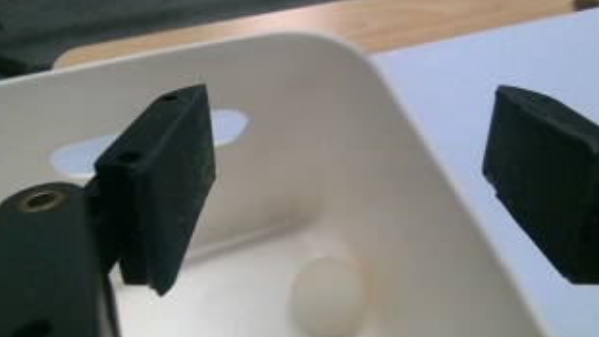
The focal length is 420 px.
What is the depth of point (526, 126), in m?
0.096
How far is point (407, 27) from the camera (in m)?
0.426
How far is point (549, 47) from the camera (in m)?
0.391
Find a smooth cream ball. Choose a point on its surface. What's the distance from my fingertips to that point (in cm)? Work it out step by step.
Where the fingertips would meet: pixel (341, 132), depth ≈ 10.8 cm
Smooth cream ball: pixel (328, 299), depth ≈ 24.0 cm
Forward = object depth - fingertip depth = 24.0 - 10.8 = 13.2 cm
Right of the fingertips ≈ -0.2 cm
Down from the fingertips ≈ 9.0 cm
Distance = √(forward² + right² + down²) = √(13.2² + (-0.2)² + 9.0²) = 16.0 cm
